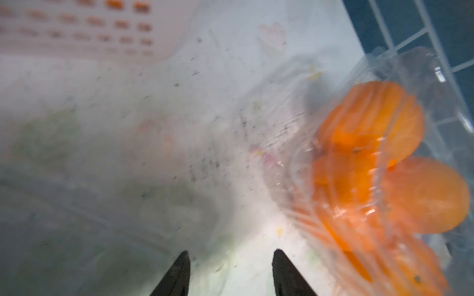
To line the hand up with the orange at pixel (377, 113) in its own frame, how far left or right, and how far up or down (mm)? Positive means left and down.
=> (-109, -60)
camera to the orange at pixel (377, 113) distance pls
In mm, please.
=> 124
